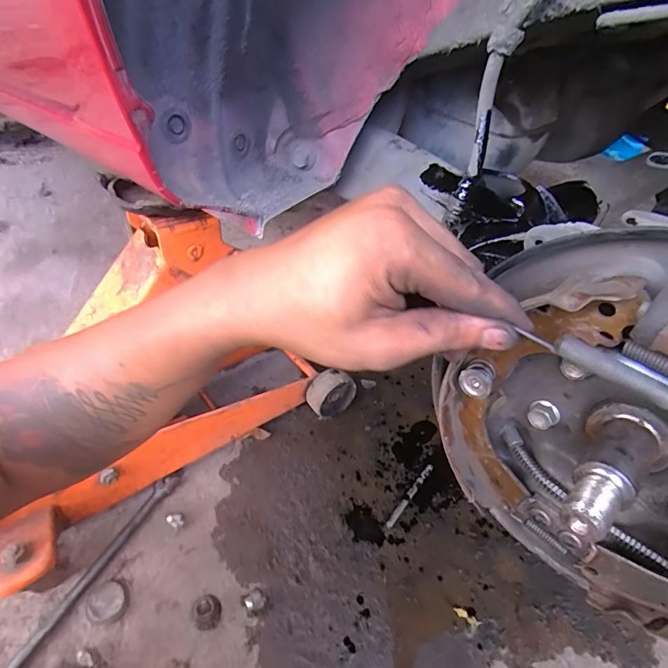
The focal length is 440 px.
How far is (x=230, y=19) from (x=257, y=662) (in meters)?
0.713

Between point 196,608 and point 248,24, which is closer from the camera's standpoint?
point 248,24

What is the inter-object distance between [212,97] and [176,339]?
0.952 feet

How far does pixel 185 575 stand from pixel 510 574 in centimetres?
48.1

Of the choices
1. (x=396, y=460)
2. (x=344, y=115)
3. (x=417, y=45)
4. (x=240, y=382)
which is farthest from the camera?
(x=240, y=382)

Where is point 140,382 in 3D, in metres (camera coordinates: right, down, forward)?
(-0.103, 0.026, 0.231)

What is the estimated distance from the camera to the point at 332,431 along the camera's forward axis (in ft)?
2.793

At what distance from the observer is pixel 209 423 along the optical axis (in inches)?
28.35

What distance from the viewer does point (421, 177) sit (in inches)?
17.18

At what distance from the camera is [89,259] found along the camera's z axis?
1.201m

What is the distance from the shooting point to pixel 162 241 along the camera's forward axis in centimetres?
54.1

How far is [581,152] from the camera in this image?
762 mm

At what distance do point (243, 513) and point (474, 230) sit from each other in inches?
22.68

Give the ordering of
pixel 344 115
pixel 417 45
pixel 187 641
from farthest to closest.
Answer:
pixel 187 641, pixel 344 115, pixel 417 45

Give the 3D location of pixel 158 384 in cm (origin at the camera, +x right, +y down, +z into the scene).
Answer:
(-9.3, 2.7, 23.3)

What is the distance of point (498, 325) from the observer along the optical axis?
19.0 cm

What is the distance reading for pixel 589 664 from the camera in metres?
0.588

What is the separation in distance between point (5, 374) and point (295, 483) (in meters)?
0.579

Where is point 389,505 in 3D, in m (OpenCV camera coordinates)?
(0.095, 0.292, 0.745)

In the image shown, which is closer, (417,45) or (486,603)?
(417,45)

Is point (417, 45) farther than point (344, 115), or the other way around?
point (344, 115)

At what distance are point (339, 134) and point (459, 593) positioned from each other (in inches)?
25.17

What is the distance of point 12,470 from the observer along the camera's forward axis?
0.254 metres
